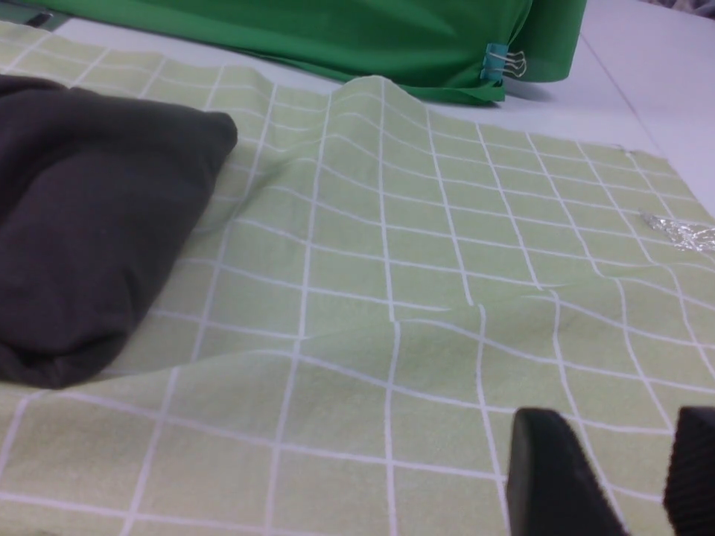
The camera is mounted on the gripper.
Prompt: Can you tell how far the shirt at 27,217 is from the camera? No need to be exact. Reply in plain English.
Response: Looks like 0.33 m.

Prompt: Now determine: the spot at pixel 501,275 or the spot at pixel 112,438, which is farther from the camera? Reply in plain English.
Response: It's the spot at pixel 501,275.

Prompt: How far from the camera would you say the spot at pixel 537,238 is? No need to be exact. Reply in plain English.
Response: 0.46 m from the camera.

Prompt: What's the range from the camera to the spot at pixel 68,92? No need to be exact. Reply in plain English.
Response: That's 0.38 m.

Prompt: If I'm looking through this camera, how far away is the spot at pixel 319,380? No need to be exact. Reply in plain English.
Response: 0.32 m from the camera.

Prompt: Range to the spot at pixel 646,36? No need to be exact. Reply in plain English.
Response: Around 1.05 m.

